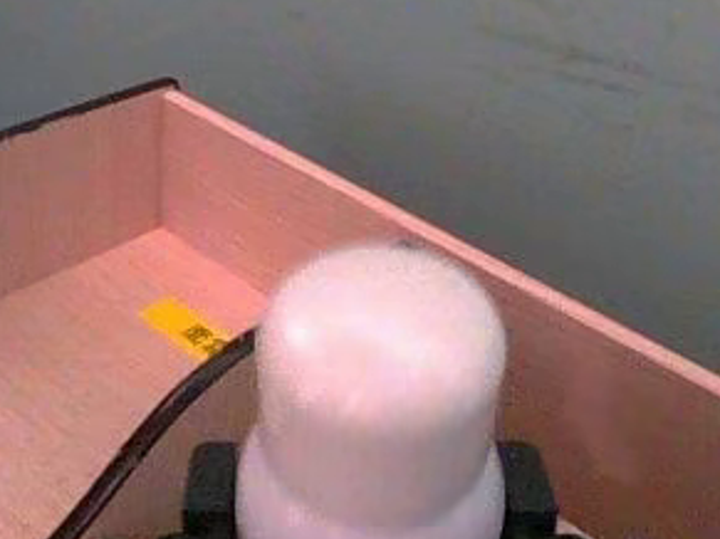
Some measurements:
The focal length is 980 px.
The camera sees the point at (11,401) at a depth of 269 millimeters.
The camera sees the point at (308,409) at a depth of 126 millimeters.
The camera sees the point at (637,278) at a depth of 337 millimeters.
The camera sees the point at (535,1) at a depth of 309 millimeters.
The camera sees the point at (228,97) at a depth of 404 millimeters.
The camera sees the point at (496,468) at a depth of 149 millimeters.
